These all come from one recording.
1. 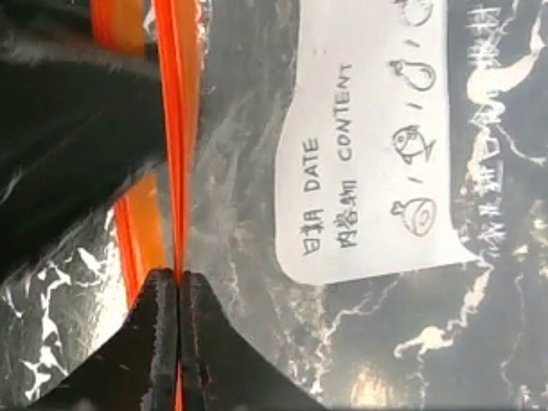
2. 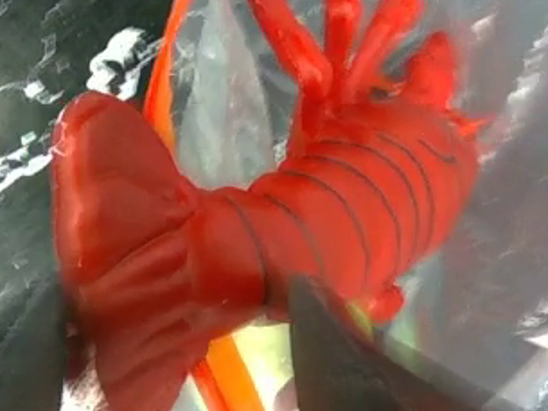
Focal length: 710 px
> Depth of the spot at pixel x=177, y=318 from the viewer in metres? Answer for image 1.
0.117
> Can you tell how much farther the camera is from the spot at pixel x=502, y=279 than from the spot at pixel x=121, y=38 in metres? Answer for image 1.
0.109
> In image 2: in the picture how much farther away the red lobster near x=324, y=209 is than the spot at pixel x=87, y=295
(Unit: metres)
0.040
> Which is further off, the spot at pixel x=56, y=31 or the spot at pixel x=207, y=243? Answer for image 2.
spot at pixel x=56, y=31
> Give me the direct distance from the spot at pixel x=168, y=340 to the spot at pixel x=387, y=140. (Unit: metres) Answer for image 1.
0.190
